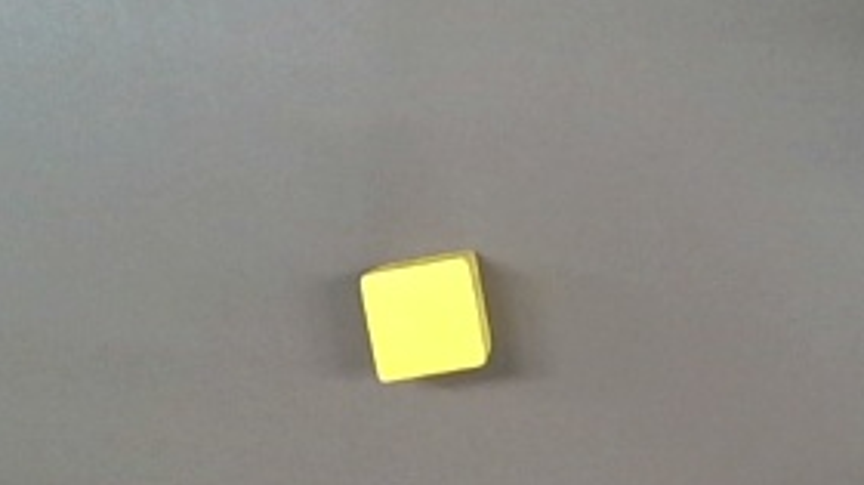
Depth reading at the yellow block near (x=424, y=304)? Looks like 53.0 centimeters.
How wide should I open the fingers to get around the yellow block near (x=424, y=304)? Around 5.4 centimeters, I'd say.
